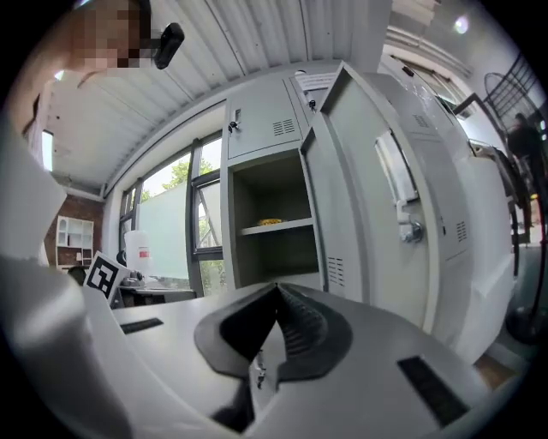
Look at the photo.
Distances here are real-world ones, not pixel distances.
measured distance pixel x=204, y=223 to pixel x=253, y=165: 1224 mm
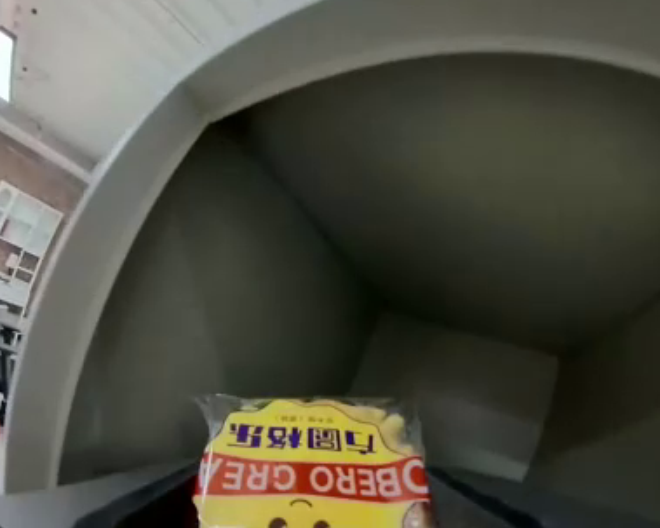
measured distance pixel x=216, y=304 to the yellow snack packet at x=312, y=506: 147 mm
